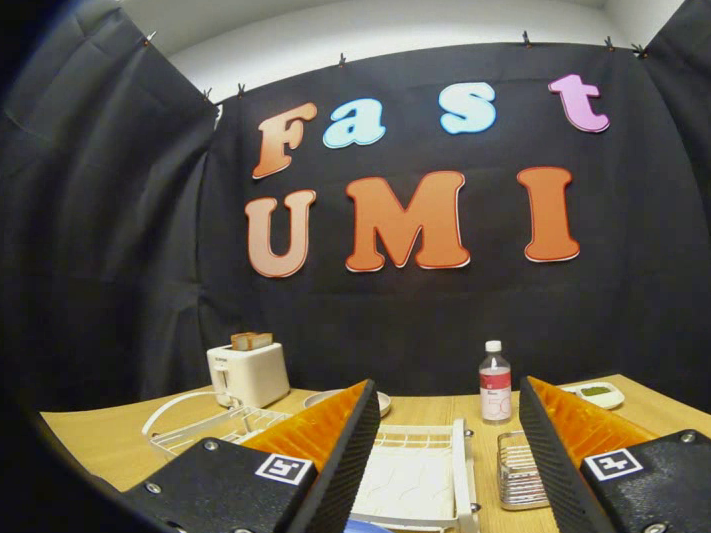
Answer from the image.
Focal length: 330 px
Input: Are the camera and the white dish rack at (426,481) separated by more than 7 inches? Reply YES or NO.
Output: YES.
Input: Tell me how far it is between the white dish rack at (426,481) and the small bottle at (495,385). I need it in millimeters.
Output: My estimate is 246 millimeters.
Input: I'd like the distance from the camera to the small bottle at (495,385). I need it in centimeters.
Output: Depth: 50.0 centimeters.
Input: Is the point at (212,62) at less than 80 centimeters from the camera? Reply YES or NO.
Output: NO.
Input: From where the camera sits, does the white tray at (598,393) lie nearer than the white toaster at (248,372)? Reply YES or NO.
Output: YES.
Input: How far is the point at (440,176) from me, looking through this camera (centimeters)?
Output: Around 87.0 centimeters.
